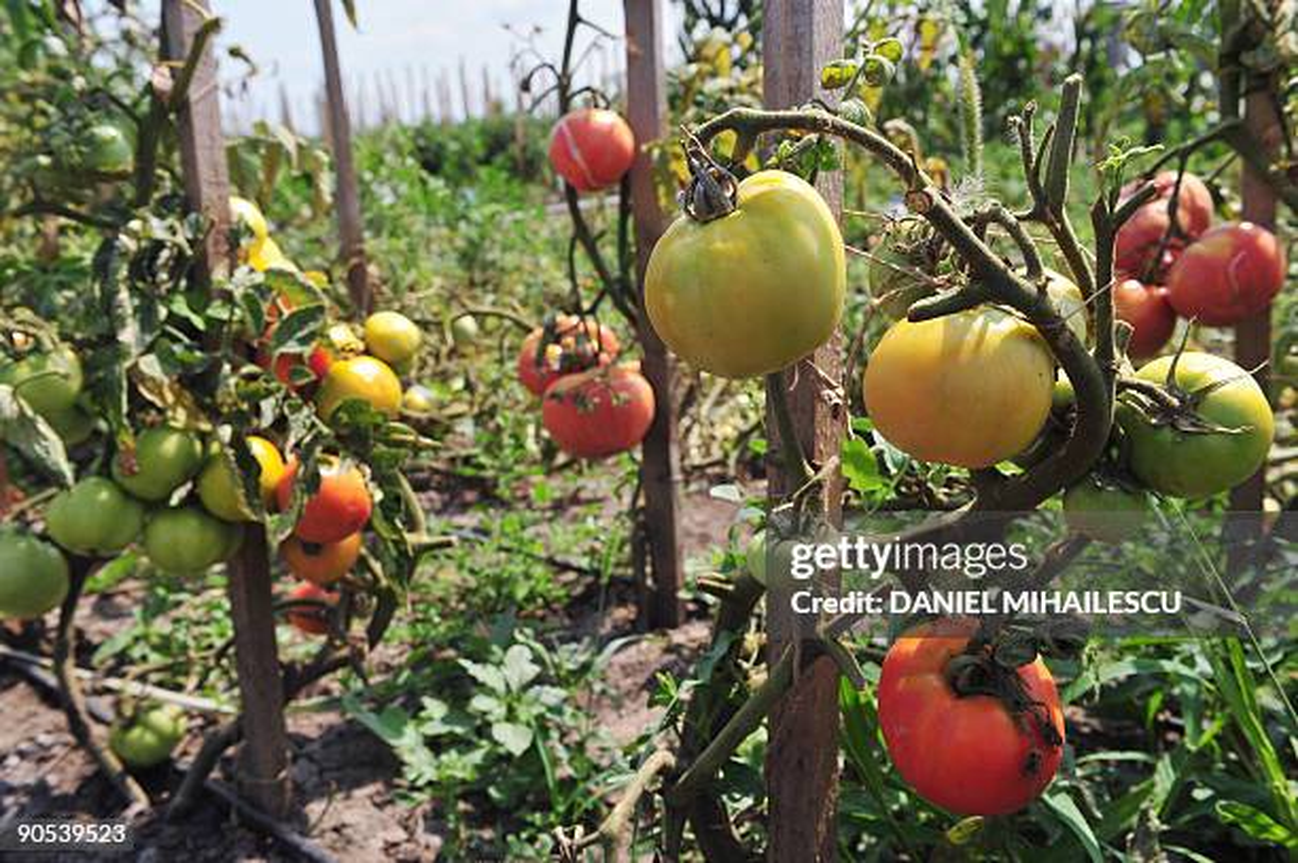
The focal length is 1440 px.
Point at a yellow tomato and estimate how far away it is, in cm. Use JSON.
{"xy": [749, 280], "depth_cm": 49.5}
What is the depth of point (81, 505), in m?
0.87
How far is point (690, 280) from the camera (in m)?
0.50
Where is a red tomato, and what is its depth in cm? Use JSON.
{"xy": [963, 728], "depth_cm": 61.6}
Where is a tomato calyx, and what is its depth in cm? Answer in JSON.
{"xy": [707, 185], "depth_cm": 50.8}
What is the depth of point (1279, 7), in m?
0.90
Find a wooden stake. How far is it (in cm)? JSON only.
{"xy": [1256, 325], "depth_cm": 103.6}
